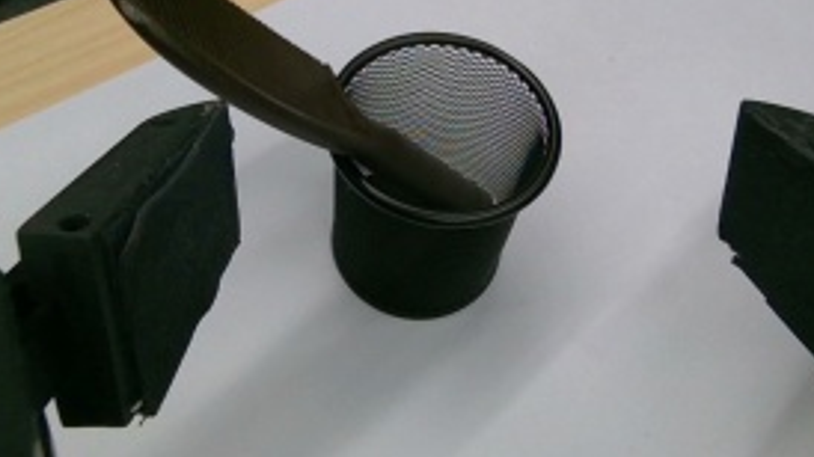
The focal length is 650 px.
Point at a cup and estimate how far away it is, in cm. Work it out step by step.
Position in the image: (438, 84)
Edge pixels: (447, 34), (447, 313)
Apparent span = 313 − 34 = 279 px
Physical span ≈ 12.5 cm
Depth = focal length × physical span / apparent span = 650 × 12.5 / 279 = 29.1 cm
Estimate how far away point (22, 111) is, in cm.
36.1
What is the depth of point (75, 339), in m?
0.069
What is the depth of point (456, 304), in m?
0.293
